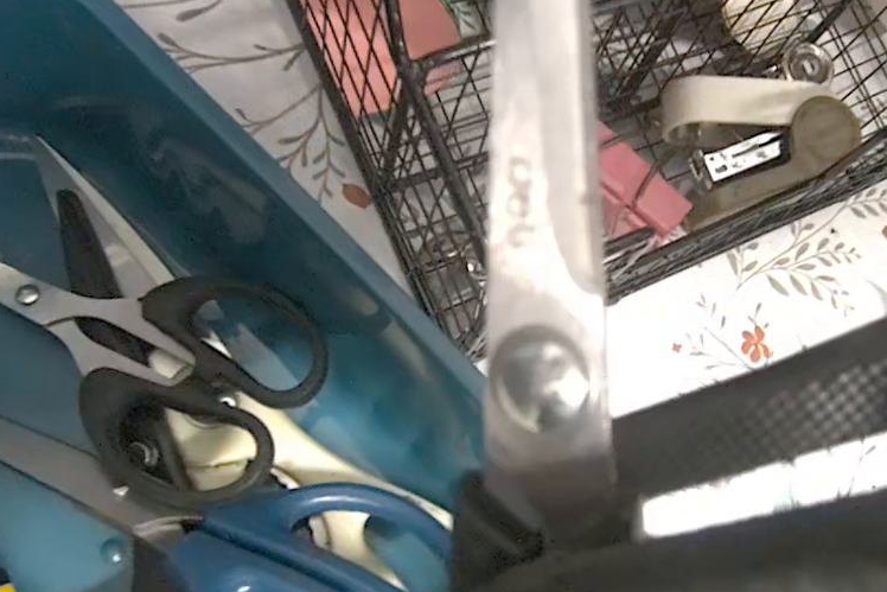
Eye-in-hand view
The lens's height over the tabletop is 244 mm.
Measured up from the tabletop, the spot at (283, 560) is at 36 mm.
